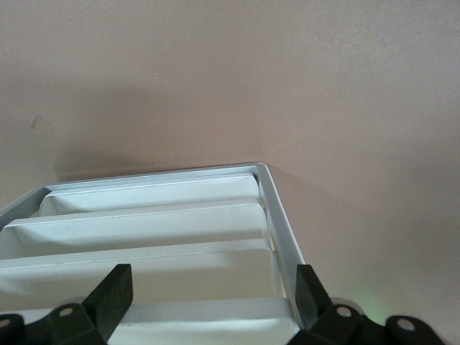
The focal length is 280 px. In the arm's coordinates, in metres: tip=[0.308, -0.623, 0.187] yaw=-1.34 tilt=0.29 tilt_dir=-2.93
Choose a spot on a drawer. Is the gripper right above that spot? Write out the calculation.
Drawer: at (277, 216)
Where the gripper would land: (214, 280)
Error right in the image ≈ 0.045 m
Error up in the image ≈ 0.009 m
Image right, in the arm's axes = (cos(yaw), sin(yaw)) = (cos(-1.34), sin(-1.34)) = (0.229, -0.973)
Image up, in the arm's axes = (-sin(yaw), cos(yaw)) = (0.973, 0.229)
Move = error right * image right + error up * image up = 0.045 * (0.229, -0.973) + 0.009 * (0.973, 0.229) = (0.019, -0.042) m
Goal = tip + move = (0.308, -0.623) + (0.019, -0.042) = (0.327, -0.665) m
Length of the move = sqrt(0.019^2 + (-0.042)^2) = 0.046 m
Lined up (within 0.02 m)? 0.046 >= 0.02, so no
